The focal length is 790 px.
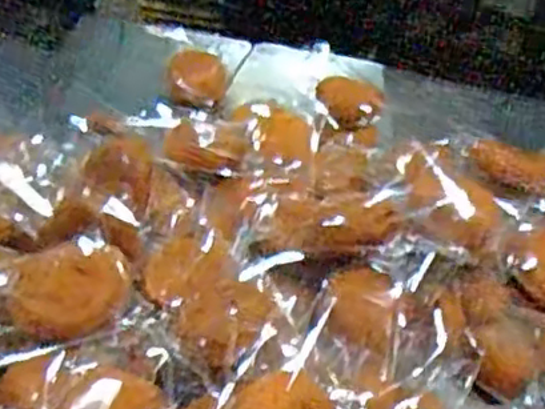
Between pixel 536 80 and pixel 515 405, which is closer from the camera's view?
pixel 515 405

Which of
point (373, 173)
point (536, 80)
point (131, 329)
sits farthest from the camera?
point (536, 80)

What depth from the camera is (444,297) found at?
2.612 feet

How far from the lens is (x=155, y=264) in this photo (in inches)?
31.68

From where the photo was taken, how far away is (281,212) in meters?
0.88

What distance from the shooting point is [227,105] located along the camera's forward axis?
3.922ft

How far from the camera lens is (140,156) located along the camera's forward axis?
2.906ft

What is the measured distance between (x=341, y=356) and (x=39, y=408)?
10.32 inches

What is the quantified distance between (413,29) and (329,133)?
50.6 centimetres

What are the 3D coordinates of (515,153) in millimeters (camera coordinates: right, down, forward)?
(295, -61, 943)

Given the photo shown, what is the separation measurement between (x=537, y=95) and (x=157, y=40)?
66.6cm

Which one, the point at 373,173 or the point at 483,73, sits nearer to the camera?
the point at 373,173

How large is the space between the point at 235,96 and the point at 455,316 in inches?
22.25

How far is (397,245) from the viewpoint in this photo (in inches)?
31.17

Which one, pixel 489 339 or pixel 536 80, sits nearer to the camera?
pixel 489 339

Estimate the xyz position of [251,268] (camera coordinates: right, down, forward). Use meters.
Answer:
(-0.020, 0.063, 0.777)

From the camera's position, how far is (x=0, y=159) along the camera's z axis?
88.1cm

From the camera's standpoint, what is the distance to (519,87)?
4.548ft

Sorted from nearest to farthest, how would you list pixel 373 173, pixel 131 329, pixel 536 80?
pixel 131 329
pixel 373 173
pixel 536 80

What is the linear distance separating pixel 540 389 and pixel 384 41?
2.874ft

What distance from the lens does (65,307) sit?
2.343 feet

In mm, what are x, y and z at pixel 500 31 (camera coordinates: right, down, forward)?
(404, -307, 1383)

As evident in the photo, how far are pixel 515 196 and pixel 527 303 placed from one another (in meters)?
0.20
